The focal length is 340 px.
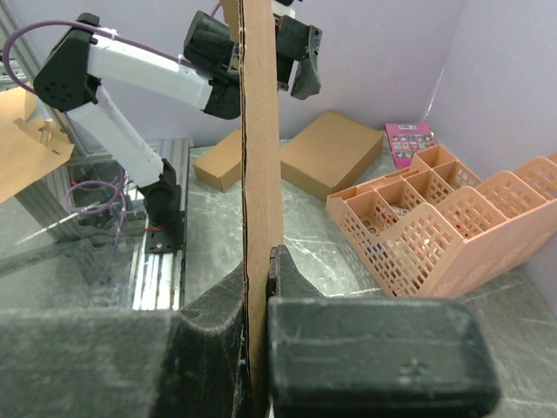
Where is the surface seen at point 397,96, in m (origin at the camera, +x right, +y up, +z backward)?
(0.330, 0.324, -1.002)

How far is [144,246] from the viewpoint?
2.470 ft

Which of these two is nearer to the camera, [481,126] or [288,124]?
[481,126]

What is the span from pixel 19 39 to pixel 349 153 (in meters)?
0.77

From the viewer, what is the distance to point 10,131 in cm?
99.6

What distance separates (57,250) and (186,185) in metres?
0.34

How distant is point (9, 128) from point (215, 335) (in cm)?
127.8

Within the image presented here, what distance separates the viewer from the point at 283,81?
497mm

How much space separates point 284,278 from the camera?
100 mm

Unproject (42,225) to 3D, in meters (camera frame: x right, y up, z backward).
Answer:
(-0.604, -0.048, -0.842)

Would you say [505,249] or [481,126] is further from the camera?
[481,126]

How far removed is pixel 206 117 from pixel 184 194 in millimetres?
249

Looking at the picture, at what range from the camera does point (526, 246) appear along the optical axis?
0.63 metres

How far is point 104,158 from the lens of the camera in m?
0.95

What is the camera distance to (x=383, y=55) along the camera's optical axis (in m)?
0.90

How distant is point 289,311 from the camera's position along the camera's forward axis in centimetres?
3.4

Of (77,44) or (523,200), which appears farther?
(523,200)
